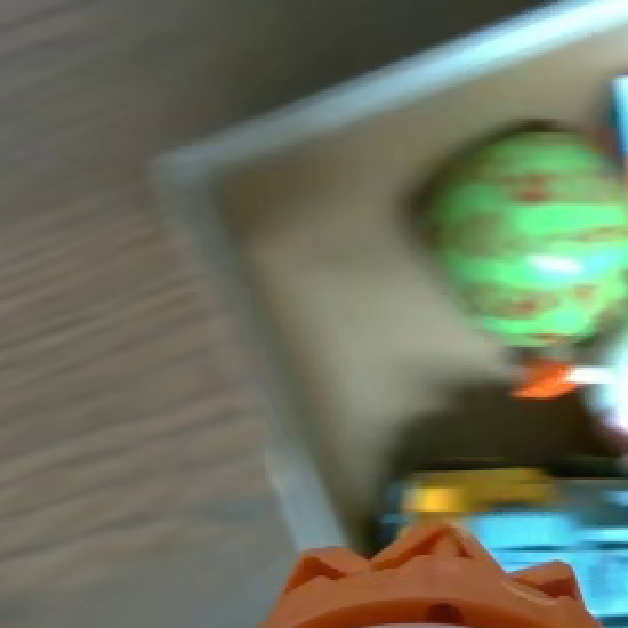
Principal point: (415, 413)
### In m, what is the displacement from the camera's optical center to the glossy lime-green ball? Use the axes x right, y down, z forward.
(0.036, -0.050, 0.219)

